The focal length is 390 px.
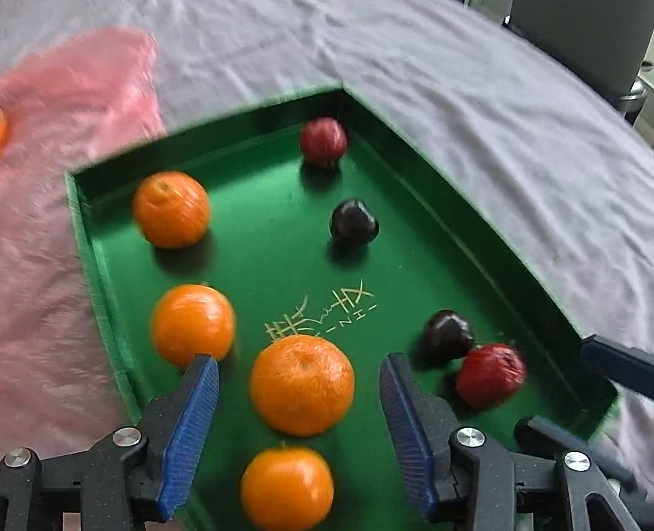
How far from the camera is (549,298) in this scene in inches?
7.75

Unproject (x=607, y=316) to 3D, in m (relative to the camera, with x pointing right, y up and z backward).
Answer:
(0.201, -0.036, -0.220)

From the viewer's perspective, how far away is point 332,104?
292mm

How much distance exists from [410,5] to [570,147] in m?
0.347

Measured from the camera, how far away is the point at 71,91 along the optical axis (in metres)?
0.293

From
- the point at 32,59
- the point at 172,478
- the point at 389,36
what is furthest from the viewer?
the point at 389,36

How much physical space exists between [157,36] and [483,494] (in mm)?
527

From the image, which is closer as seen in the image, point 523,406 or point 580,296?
point 523,406

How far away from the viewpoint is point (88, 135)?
0.257 metres

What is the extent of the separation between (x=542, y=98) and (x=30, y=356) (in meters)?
0.520

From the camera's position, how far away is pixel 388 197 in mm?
263

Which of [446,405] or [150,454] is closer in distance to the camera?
[150,454]

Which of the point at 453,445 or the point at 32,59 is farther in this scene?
the point at 32,59

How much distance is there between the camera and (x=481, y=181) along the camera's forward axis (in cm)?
27.8

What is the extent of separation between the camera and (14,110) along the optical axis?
29.0 centimetres

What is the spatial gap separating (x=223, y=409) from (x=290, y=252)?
0.326ft

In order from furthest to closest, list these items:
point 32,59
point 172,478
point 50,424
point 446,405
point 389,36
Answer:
point 389,36 > point 32,59 > point 50,424 > point 446,405 > point 172,478

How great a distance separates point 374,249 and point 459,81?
0.246 m

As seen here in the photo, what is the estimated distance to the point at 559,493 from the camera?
0.060 m

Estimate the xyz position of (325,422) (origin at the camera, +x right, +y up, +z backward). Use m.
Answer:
(0.000, -0.067, -0.157)

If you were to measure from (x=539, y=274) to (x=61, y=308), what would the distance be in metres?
0.307

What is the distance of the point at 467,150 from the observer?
0.967ft

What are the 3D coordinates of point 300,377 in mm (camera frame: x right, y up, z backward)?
(-11, -46, -154)
